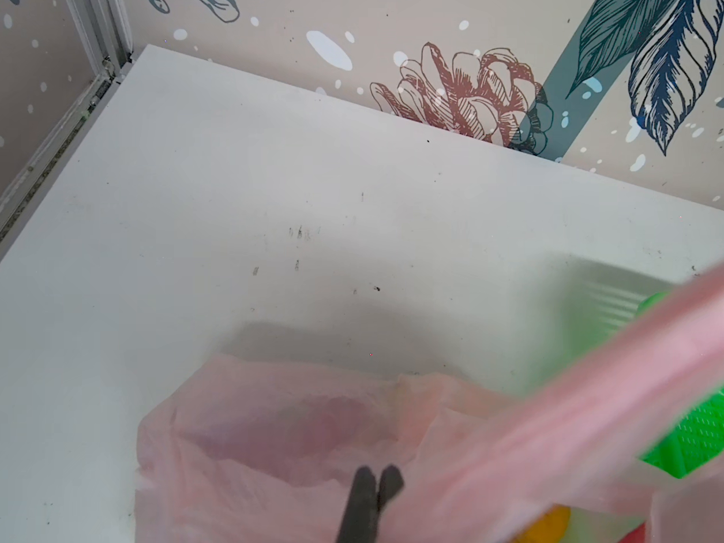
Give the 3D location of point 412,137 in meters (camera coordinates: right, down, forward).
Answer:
(0.070, -0.171, 0.524)

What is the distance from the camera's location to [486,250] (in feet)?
1.504

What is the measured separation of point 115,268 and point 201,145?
161 mm

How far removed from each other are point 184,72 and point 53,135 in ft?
0.534

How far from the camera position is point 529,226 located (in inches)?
19.42

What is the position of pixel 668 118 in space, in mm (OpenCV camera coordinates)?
(423, -197, 515)

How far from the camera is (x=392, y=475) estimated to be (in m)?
0.090

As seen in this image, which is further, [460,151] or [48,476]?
[460,151]

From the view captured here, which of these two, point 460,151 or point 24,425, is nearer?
point 24,425

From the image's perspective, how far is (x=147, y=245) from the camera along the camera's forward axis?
37.4 cm

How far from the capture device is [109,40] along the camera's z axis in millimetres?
481

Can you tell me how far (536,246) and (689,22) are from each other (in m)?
0.288

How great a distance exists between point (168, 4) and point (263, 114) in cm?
16.4

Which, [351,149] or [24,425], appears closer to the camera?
[24,425]

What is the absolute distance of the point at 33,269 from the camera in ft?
1.122

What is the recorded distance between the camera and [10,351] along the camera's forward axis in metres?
0.311

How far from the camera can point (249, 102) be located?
0.489 meters
